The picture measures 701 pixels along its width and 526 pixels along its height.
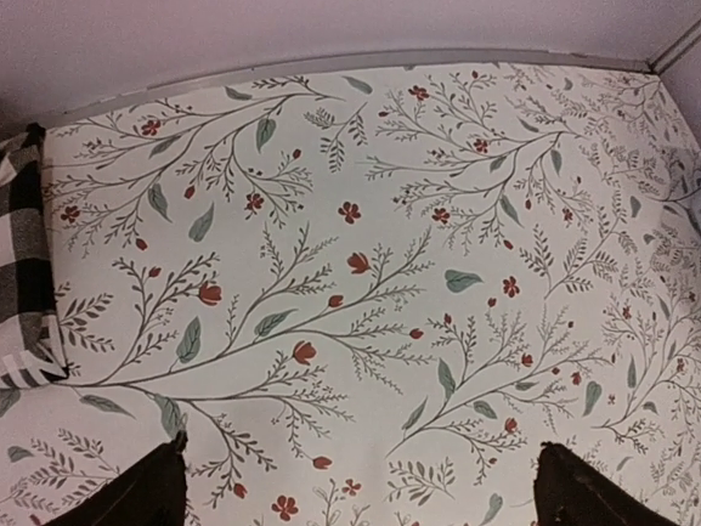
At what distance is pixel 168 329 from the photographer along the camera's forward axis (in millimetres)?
253

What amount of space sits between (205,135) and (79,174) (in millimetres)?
106

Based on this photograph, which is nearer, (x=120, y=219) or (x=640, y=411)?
(x=120, y=219)

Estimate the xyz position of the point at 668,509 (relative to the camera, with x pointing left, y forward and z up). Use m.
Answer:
(-0.326, 0.285, -0.255)

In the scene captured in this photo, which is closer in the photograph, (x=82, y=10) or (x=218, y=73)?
(x=82, y=10)

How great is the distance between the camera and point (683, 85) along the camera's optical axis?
0.50m

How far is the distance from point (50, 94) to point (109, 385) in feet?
0.80

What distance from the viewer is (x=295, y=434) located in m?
0.25

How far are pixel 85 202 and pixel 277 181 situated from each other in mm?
149

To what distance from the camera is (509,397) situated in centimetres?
28.8

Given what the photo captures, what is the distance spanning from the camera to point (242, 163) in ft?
0.98

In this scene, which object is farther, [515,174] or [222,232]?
[515,174]

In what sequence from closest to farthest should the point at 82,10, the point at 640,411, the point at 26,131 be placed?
the point at 82,10 → the point at 26,131 → the point at 640,411

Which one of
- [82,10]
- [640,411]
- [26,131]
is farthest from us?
[640,411]

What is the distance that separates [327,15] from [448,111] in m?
0.14

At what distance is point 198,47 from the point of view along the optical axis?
0.980 ft

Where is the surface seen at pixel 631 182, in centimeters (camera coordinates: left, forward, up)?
(-32.3, 39.6, 9.3)

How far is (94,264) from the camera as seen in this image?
0.833ft

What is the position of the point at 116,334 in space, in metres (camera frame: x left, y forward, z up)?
(0.156, 0.244, -0.048)

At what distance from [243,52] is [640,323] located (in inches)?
17.87

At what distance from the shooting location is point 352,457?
25.3cm

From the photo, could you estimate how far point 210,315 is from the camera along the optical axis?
26.2 cm

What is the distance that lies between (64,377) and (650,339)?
50.3 centimetres
